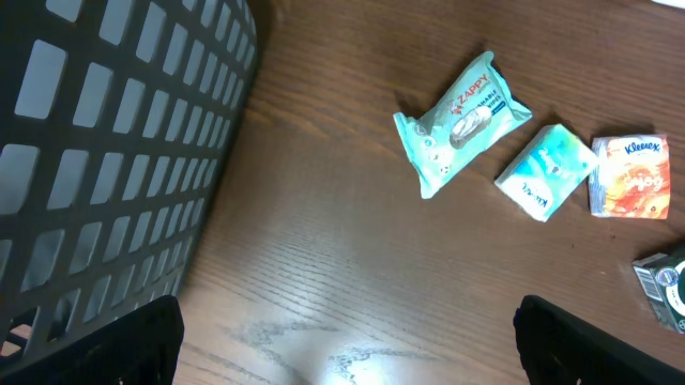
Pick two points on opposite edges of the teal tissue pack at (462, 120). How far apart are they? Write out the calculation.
Actual size ≈ 10.3 cm
Edge pixels: (409, 158), (509, 89)
Size in pixels = √((509 - 409)² + (158 - 89)²) = 121 px
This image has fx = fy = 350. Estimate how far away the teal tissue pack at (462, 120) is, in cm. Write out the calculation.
Distance = focal length · actual size / size in pixels = 350 · 10.3 / 121 = 29.8 cm
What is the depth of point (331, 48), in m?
0.341
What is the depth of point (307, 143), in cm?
34.6
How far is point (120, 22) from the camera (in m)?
0.143
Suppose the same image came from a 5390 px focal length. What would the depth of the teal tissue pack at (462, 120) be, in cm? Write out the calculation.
Distance = focal length · actual size / size in pixels = 5390 · 10.3 / 121 = 458.8 cm
